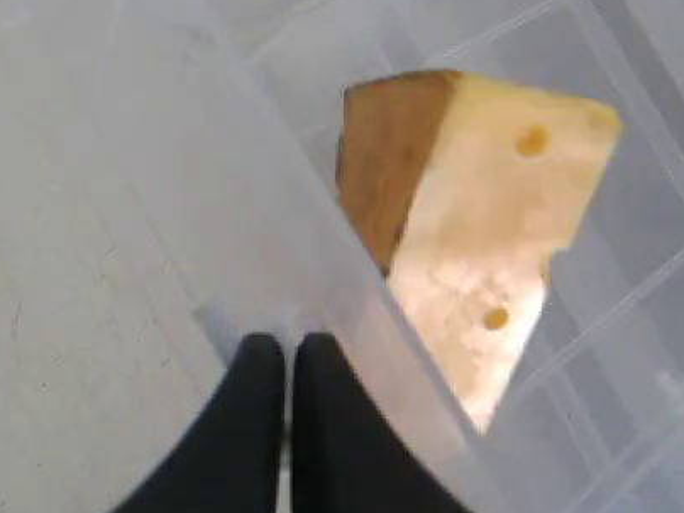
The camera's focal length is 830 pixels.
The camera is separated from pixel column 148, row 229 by 29.8 cm.
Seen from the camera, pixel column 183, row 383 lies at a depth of 28.8 cm.
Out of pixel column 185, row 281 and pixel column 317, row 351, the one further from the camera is pixel column 185, row 281.
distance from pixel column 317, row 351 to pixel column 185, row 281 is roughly 19.6 cm
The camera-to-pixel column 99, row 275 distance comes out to 28.3 cm.
